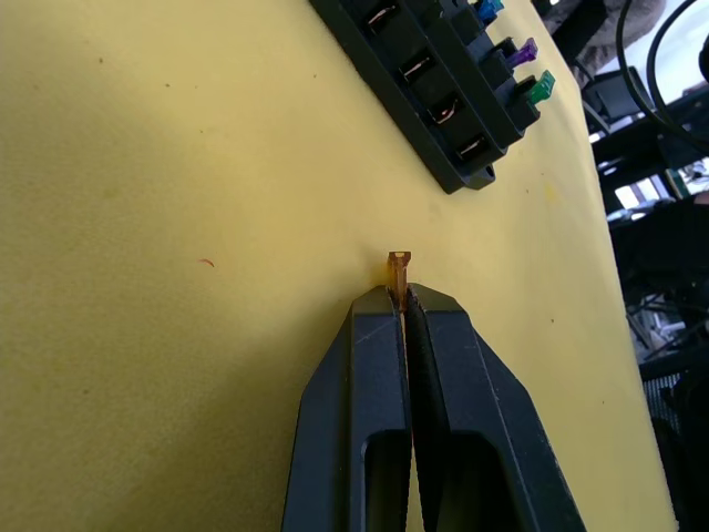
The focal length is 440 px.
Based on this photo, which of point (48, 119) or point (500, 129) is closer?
point (48, 119)

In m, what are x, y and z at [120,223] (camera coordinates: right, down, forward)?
(-0.039, -0.007, 0.071)

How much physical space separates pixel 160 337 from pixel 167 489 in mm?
22

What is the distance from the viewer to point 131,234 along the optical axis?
0.236ft

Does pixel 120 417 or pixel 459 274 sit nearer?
pixel 120 417

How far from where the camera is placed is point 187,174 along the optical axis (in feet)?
0.27

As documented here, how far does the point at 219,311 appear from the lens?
0.08 metres

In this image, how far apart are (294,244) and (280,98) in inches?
1.61

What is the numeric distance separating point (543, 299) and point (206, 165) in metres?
0.15

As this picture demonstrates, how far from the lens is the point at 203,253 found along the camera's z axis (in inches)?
3.12

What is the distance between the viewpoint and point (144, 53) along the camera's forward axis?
0.283 ft

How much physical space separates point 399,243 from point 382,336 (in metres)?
0.05

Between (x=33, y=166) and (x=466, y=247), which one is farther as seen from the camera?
(x=466, y=247)

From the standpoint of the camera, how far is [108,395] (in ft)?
0.20

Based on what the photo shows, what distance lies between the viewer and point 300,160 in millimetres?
106

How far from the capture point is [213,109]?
0.09 meters

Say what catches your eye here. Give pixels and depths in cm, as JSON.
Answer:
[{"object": "amber fuse", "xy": [400, 265], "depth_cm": 10.6}]

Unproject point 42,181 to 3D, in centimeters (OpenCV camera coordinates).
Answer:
(-4.8, -1.3, 6.6)
